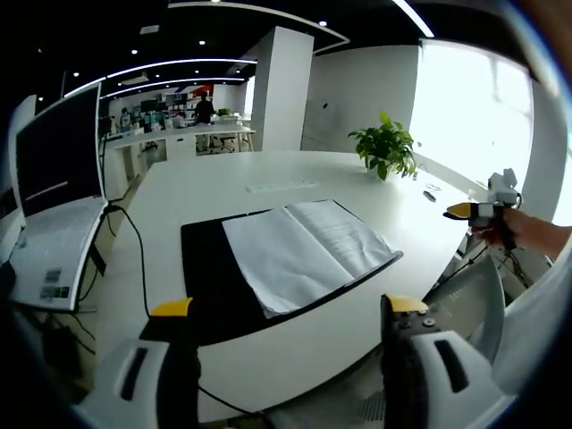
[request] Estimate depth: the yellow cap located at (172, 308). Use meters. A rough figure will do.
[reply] About 0.08 m
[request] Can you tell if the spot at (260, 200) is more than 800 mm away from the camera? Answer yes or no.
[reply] No
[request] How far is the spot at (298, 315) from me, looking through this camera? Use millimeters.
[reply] About 271 mm
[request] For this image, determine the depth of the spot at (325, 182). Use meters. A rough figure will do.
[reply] About 0.80 m
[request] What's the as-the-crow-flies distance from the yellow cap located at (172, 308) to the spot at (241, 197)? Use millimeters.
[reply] About 538 mm
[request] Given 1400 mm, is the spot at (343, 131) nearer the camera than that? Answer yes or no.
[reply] No
